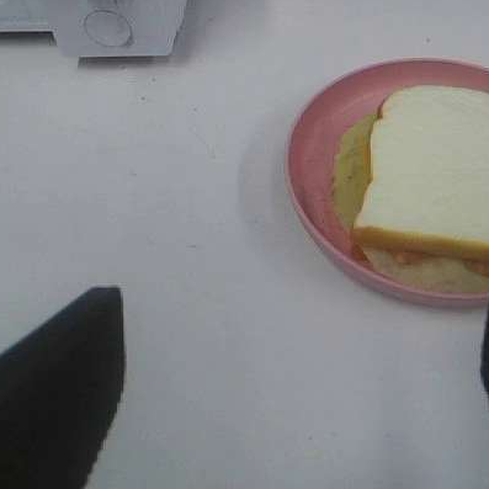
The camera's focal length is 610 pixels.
Prompt: Tell the distance of the fingers tips to the round pink plate seen at column 319, row 157. Report lengths in cm.
Response: Approx. 32.9 cm

Prompt: Please say if the sandwich seen at column 448, row 175 is on the left or right of the tool.
Response: Right

Prompt: Would the hand remain short of the sandwich seen at column 448, row 175 following a 60 cm forward move along its axis? (yes/no)
Response: No

